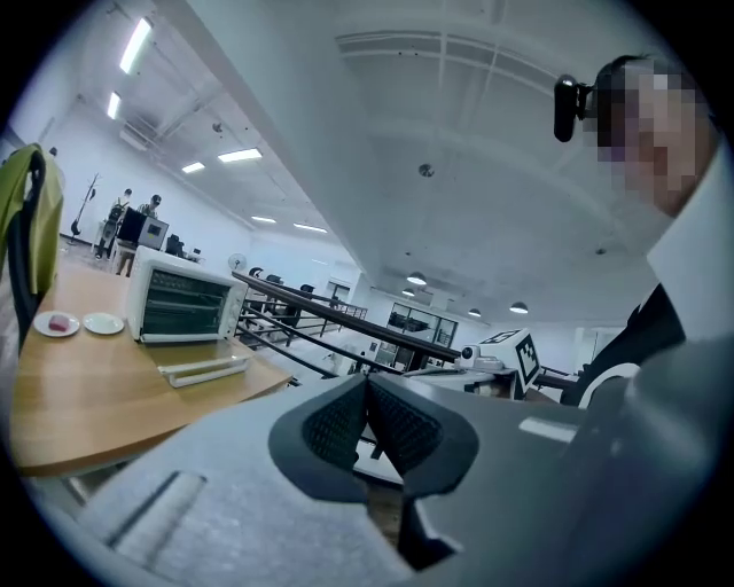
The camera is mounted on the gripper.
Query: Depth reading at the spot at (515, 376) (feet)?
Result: 0.5ft
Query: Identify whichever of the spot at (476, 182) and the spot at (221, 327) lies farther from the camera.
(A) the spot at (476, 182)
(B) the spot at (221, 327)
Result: A
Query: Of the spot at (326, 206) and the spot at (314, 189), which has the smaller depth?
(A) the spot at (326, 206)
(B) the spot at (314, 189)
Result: B
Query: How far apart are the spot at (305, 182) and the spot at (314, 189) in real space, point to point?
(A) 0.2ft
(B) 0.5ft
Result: B
